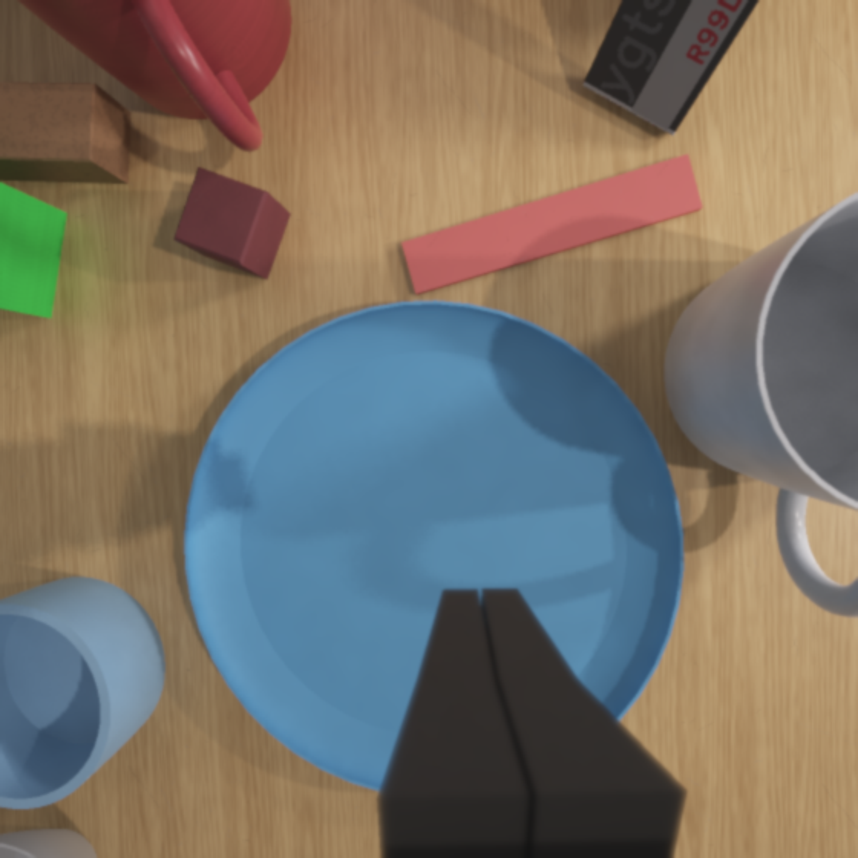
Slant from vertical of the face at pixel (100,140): 1 degree
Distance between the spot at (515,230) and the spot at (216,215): 4.8 in
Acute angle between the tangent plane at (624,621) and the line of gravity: 73 degrees
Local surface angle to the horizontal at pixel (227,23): 88 degrees
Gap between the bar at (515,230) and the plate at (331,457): 0.4 in
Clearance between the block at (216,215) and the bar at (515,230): 2.0 in
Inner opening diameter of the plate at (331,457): 8.0 in
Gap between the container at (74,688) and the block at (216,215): 6.1 in
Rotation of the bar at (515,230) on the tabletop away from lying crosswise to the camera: 16 degrees
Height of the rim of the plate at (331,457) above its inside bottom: 0.5 in
